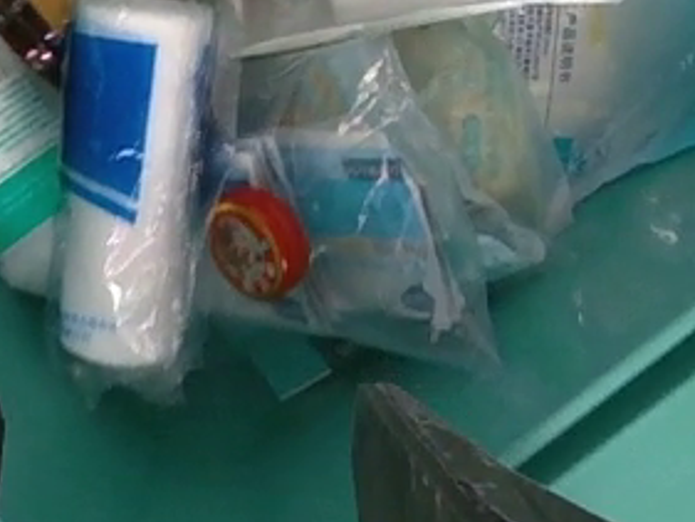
**Relative to the camera, is pixel x=518, y=355 nearer than pixel x=468, y=453?**
No

**How distant is pixel x=468, y=453 from pixel x=293, y=325? [millimetres] Leave out the unit.**
146

**Need the farther of pixel x=30, y=486 and pixel x=550, y=33 from the camera.**
pixel x=550, y=33

**Is pixel x=651, y=261 nearer to the camera than pixel x=293, y=325, or the other way round?**
pixel x=651, y=261

**distance camera pixel x=335, y=176
[millimetres] Leave out the unit.**
238

**how far between pixel x=30, y=486 and pixel x=550, y=33
[millimetres] Leave out the unit.**
158

**how far is it pixel x=518, y=355 to pixel x=335, y=176
[millimetres] Leave out the unit.**
54

